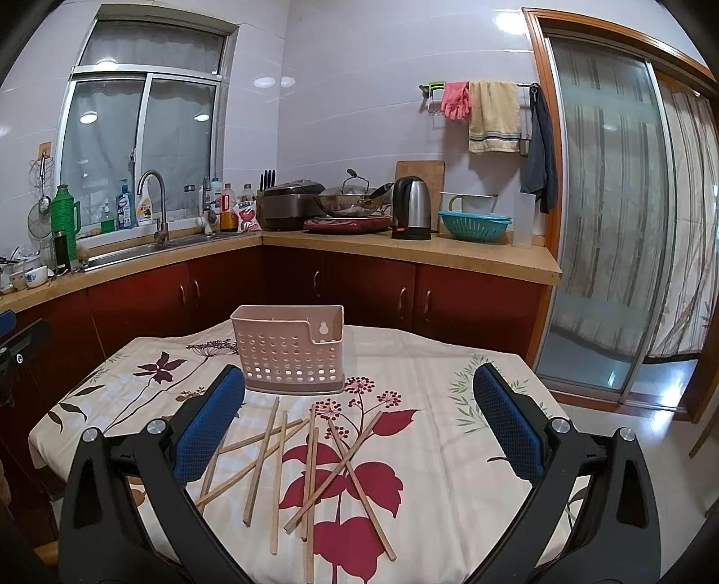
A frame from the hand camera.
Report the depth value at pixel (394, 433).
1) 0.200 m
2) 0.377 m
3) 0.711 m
2) 0.377 m
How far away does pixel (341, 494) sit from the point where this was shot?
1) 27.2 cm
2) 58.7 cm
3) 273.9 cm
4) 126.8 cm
1) 27.2 cm
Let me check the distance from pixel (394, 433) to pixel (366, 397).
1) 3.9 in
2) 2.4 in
1) 3.9 in
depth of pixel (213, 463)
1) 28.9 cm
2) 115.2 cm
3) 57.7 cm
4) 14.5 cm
1) 28.9 cm
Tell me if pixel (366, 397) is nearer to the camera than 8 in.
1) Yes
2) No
2) No
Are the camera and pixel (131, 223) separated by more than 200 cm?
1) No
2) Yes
1) No
